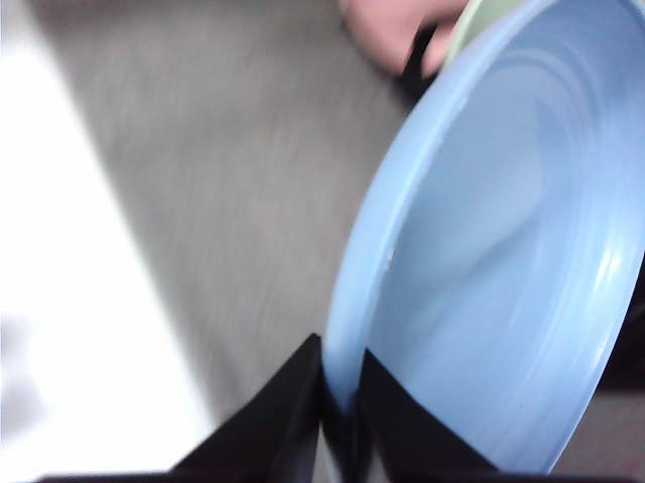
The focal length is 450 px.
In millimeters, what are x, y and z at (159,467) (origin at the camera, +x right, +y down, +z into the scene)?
(-107, 143, 286)

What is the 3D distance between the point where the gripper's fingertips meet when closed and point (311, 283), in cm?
22.4

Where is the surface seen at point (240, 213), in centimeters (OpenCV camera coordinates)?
(-7.1, -2.1, 35.8)

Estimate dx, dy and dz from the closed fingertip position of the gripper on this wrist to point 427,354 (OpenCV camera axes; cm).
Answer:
(3.5, 1.3, 4.5)

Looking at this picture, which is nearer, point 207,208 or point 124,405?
point 124,405

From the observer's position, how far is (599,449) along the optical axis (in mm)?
339

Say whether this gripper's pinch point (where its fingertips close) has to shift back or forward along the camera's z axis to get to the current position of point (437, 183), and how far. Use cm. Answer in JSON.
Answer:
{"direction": "forward", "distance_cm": 2.4}

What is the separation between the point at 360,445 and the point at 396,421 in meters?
0.017

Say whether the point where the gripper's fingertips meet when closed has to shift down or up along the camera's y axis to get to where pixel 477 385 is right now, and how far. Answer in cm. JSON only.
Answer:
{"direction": "down", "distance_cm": 3.1}

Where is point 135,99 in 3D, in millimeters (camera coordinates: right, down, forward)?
(-165, -120, 386)

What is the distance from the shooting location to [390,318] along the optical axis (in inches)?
5.91

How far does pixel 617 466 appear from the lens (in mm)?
336

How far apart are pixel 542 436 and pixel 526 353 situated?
1.40 inches

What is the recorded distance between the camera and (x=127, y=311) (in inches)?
12.46

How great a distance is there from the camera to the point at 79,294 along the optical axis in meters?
0.315

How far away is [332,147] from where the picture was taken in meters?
0.397

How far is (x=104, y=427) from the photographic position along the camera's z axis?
0.944 feet

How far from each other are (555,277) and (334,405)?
149mm

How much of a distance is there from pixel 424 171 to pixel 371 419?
4.8 centimetres

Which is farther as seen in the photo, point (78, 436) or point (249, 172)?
point (249, 172)

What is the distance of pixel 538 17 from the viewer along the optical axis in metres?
0.140

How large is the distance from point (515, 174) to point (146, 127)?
31.0 cm

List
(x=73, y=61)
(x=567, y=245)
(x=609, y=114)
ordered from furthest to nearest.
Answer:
(x=73, y=61) > (x=567, y=245) > (x=609, y=114)

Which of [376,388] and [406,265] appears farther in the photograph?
[406,265]

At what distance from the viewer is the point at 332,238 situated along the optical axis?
0.362 meters

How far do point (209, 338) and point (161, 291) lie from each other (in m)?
0.049

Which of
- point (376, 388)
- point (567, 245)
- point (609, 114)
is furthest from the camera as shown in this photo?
point (567, 245)
